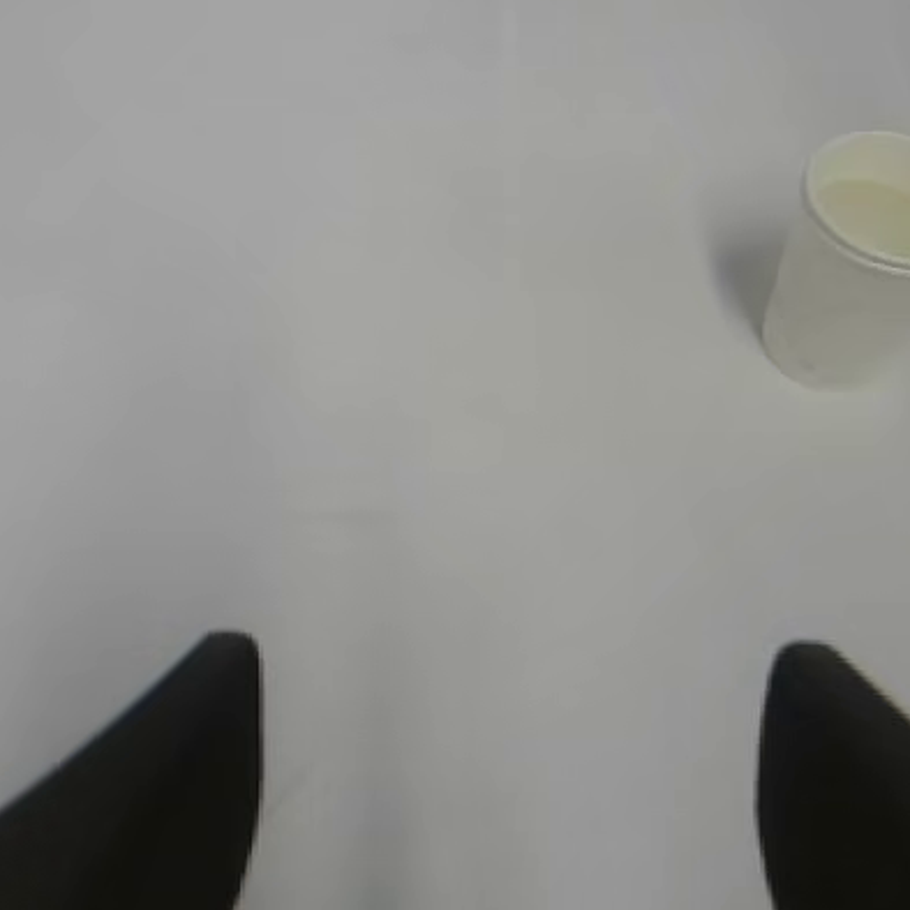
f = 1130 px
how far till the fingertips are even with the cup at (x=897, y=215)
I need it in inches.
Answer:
12.1 in
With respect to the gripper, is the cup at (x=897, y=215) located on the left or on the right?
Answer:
right
